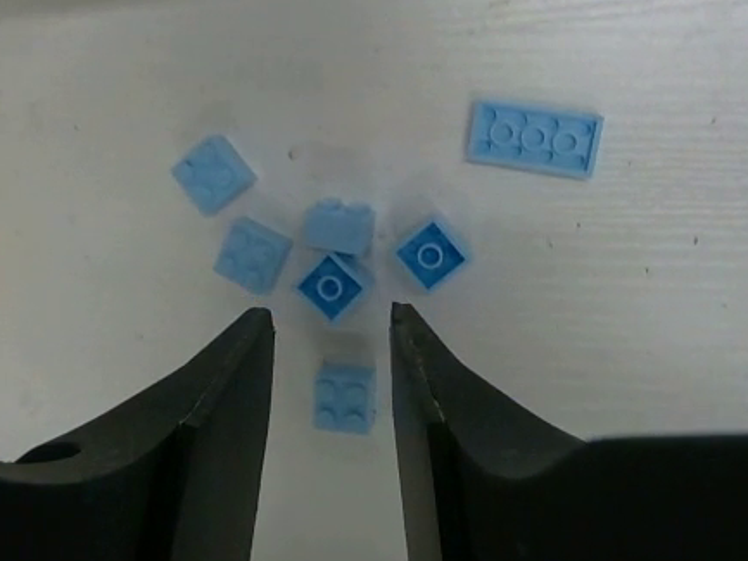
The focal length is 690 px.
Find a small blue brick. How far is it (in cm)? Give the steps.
Position in the image: (545, 140)
Edge pixels: (471, 129), (596, 147)
Size in pixels = sqrt((596 - 471)**2 + (147 - 129)**2) = 126 px
Physical size ~ 3.2 cm
Depth = focal length * physical size / size in pixels = 690 * 3.2 / 126 = 17.5 cm
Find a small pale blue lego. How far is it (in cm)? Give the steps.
Position in the image: (209, 171)
Edge pixels: (192, 148), (231, 198)
Size in pixels = sqrt((231 - 192)**2 + (198 - 148)**2) = 63 px
Physical size ~ 1.8 cm
Depth = focal length * physical size / size in pixels = 690 * 1.8 / 63 = 19.7 cm
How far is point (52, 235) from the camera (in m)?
0.208
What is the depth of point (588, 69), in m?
0.171
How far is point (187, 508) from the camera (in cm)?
7.5
